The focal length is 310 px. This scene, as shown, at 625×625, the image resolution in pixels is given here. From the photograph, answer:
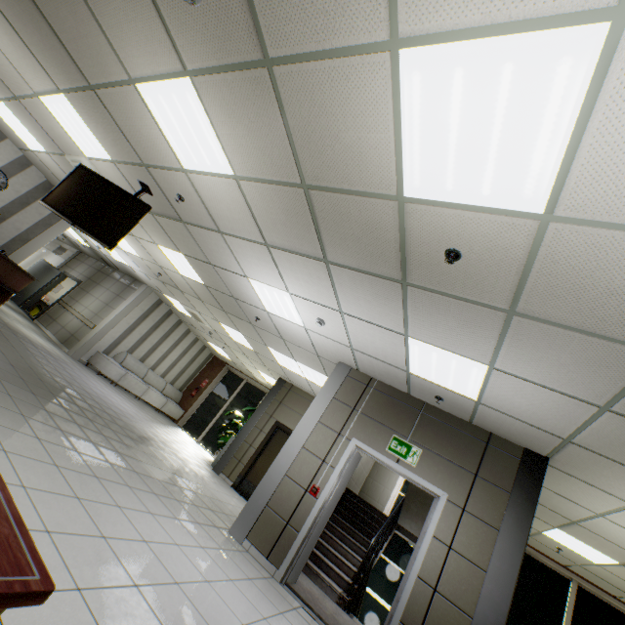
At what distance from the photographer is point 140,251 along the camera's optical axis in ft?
27.7

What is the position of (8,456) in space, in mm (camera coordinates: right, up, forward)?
(-2494, -1181, 2562)

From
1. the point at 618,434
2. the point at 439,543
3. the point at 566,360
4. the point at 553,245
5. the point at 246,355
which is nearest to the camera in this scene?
the point at 553,245

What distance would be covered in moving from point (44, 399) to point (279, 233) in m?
4.12

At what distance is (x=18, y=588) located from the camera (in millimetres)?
856

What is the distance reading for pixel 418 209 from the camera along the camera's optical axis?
2.52m

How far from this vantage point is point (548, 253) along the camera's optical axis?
219 centimetres

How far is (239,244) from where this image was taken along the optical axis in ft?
15.7

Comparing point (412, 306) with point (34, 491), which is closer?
point (34, 491)

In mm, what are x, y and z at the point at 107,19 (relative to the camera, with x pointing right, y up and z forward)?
(-1886, 2705, 2881)

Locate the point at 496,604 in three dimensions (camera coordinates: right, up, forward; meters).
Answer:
(2.13, -3.37, 3.61)

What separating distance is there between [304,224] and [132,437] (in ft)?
17.5

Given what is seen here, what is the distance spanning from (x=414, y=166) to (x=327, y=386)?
4347mm

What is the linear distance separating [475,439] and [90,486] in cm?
492

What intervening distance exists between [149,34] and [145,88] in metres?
0.66

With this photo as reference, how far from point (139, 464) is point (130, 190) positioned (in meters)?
4.65

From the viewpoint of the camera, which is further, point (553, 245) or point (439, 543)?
point (439, 543)

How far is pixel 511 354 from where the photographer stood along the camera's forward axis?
318 centimetres

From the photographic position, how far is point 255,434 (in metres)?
9.35

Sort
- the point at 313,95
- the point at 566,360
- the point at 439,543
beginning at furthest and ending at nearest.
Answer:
1. the point at 439,543
2. the point at 566,360
3. the point at 313,95

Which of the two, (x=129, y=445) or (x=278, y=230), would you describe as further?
(x=129, y=445)

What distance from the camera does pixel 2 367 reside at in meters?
4.48

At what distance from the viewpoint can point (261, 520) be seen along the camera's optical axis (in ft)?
15.6
